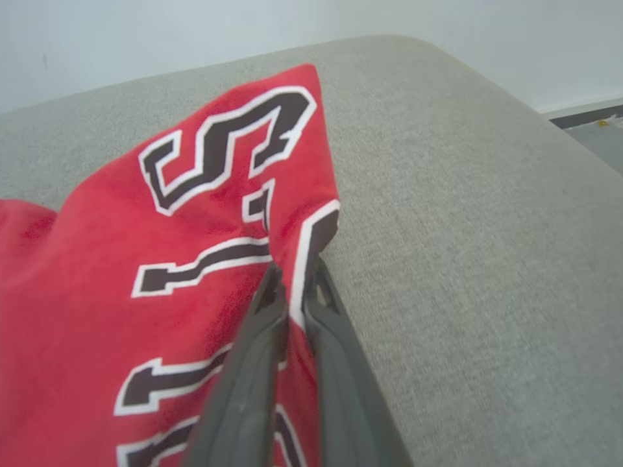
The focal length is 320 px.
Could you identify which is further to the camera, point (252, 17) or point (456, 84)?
point (252, 17)

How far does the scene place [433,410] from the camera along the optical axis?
0.389 ft

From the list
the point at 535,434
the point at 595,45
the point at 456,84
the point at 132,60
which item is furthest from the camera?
the point at 595,45

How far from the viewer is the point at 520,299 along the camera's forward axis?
0.147 m

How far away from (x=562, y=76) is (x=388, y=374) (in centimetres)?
86.4

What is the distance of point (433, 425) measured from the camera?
115 mm

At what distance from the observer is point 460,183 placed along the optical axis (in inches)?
7.92

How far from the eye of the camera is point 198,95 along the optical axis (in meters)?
0.286

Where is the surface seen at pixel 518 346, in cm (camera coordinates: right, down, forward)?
(9.0, 4.9, 13.3)

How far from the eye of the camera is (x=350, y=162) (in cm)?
21.7

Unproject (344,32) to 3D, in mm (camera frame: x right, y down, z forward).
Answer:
(53, -317, 520)

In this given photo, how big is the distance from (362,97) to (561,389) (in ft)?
0.802

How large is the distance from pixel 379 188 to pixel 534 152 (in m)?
0.117

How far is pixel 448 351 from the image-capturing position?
0.436ft

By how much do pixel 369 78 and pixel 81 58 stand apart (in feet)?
1.376

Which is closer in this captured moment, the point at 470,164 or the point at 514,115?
the point at 470,164

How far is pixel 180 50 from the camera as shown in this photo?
0.480 meters
